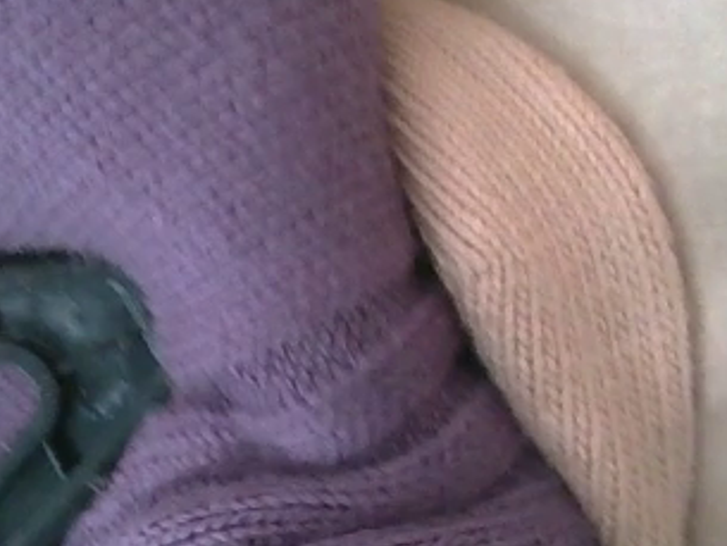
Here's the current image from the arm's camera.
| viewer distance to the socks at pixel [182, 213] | 3.0 inches |
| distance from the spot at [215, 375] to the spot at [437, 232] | 0.9 inches |
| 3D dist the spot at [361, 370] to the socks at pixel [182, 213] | 0.8 inches |
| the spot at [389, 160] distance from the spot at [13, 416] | 1.7 inches |
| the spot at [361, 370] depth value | 2.9 inches |
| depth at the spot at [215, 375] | 3.1 inches |
